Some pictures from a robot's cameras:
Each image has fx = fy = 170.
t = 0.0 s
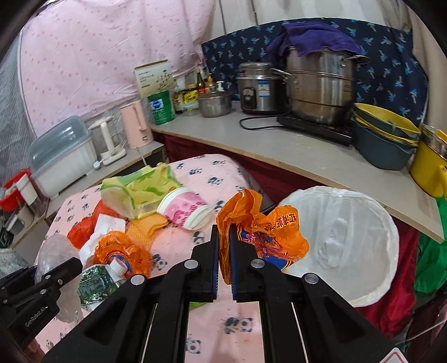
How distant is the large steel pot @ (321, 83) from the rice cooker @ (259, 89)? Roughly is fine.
Approximately 13 in
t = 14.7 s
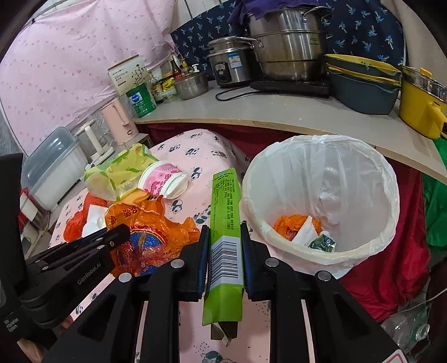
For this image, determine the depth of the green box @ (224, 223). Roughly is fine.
Approximately 4 in
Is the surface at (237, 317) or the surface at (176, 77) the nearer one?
The surface at (237, 317)
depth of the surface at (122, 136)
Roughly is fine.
Approximately 30 in
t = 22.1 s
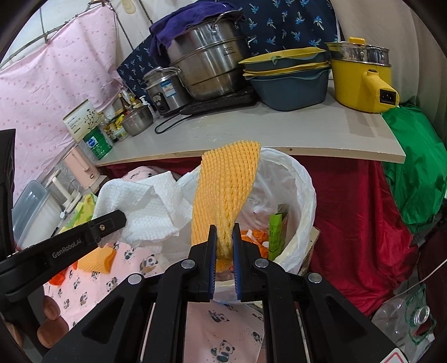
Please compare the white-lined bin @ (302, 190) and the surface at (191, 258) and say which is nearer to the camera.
The surface at (191, 258)
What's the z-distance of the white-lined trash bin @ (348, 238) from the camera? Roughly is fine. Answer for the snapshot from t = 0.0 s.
Approximately 12 in
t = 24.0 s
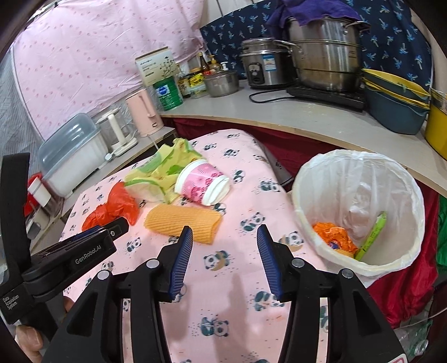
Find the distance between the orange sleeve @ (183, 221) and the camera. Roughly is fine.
Approximately 10 in
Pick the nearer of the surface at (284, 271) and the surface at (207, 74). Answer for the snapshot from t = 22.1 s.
The surface at (284, 271)
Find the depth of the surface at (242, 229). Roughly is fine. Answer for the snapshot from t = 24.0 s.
Approximately 10 in
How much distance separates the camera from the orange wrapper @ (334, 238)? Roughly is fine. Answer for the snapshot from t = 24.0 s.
Approximately 13 in
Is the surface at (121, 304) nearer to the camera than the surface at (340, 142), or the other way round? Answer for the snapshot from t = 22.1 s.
The surface at (121, 304)
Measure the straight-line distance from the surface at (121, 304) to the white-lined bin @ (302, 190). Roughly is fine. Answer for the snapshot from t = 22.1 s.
Approximately 9 in
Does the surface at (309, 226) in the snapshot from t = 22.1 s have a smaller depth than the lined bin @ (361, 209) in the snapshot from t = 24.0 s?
Yep
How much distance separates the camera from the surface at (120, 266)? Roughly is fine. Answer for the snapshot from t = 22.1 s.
Approximately 10 in
